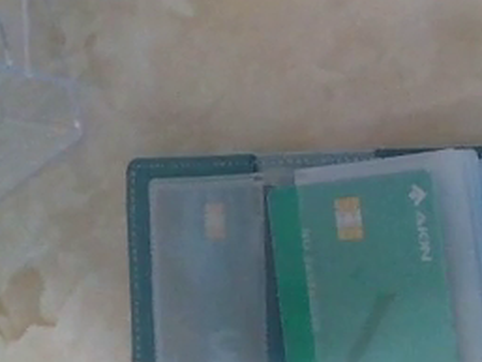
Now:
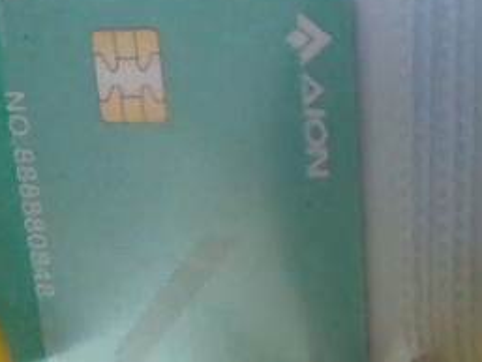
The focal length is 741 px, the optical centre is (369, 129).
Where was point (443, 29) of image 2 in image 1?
[461, 188]
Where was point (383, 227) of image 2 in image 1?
[442, 279]
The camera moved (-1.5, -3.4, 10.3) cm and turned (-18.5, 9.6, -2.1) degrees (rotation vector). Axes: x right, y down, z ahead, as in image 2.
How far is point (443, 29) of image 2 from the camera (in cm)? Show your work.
Match in image 1: (461, 188)
Lens distortion: small
Without the rotation = (461, 188) rotated by (18.5, -9.6, 2.1) degrees = (338, -54)
Parallax in x = 338 − 443 = -105 px
Pixels from centre = 338 − 369 = -31 px
Depth = (focal length × move right − pixels from centre × move ahead) / parallax = (741 × (-1.5) − (-31) × 10.3) / (-105) = (-1111.5 − (-319.3)) / (-105) = -792.2 / (-105) = 7.5 cm
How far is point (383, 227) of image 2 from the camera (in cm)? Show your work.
Match in image 1: (442, 279)
Lens distortion: small
Without the rotation = (442, 279) rotated by (18.5, -9.6, 2.1) degrees = (315, 37)
Parallax in y = 37 − 227 = -190 px
Pixels from centre = 37 − 129 = -92 px
Depth = (focal length × move down − pixels from centre × move ahead) / parallax = (741 × (-3.4) − (-92) × 10.3) / (-190) = (-2519.4 − (-947.6)) / (-190) = -1571.8 / (-190) = 8.3 cm
